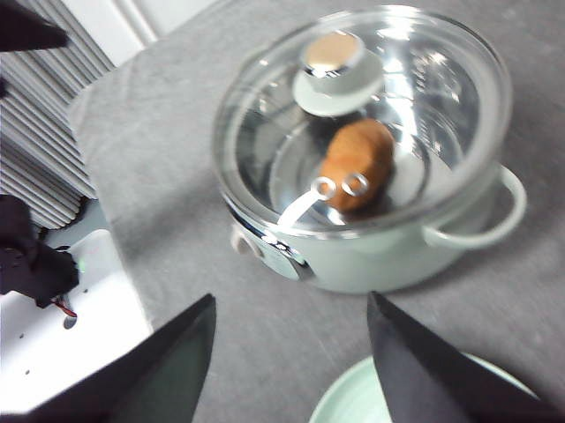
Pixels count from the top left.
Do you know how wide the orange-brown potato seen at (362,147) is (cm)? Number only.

6.0

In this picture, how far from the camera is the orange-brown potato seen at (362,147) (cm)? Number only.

34.6

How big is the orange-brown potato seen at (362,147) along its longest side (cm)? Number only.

8.9

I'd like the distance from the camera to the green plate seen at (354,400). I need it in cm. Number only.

33.3

